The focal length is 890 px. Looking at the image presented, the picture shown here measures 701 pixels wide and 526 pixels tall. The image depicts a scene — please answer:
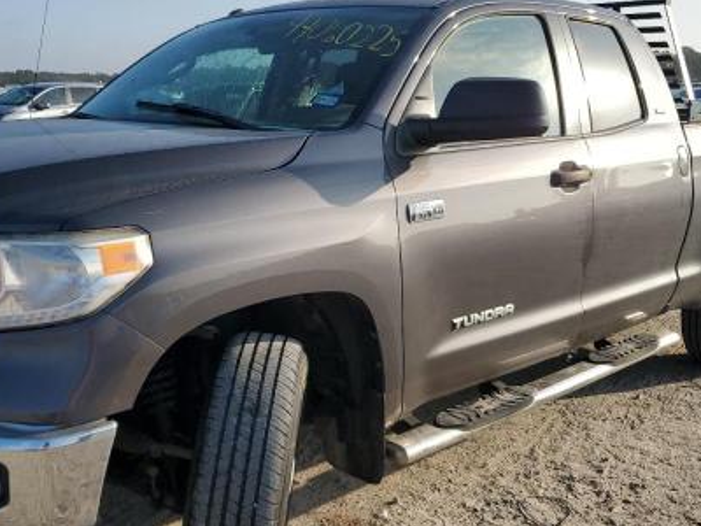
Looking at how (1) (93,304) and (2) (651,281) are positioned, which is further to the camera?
(2) (651,281)

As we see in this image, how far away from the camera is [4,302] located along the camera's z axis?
210 cm

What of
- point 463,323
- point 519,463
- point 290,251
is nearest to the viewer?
point 290,251

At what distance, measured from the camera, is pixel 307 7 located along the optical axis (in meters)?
3.77

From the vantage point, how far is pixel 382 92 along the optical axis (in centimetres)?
301

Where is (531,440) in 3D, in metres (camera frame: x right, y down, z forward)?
(0.83, 0.81, 4.11)

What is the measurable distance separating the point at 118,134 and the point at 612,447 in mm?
2592

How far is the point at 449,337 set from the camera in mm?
3086

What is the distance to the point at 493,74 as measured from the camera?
3487mm

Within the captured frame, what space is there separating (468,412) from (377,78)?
123 centimetres

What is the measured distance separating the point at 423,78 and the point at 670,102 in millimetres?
1796

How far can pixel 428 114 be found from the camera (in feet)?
10.1

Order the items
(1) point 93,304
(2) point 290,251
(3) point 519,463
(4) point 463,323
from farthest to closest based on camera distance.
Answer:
1. (3) point 519,463
2. (4) point 463,323
3. (2) point 290,251
4. (1) point 93,304

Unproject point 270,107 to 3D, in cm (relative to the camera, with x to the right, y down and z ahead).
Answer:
(-29, -55, 319)

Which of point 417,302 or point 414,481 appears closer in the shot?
point 417,302

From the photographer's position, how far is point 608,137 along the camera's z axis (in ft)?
12.8

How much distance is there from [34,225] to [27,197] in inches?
3.4

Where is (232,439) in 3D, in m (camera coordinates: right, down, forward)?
(-0.32, 0.48, 2.41)

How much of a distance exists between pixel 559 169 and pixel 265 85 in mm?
1174

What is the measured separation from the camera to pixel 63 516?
85.8 inches

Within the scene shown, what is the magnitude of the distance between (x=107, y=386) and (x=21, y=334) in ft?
0.79

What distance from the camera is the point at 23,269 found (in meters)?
2.12

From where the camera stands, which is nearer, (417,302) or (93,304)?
(93,304)
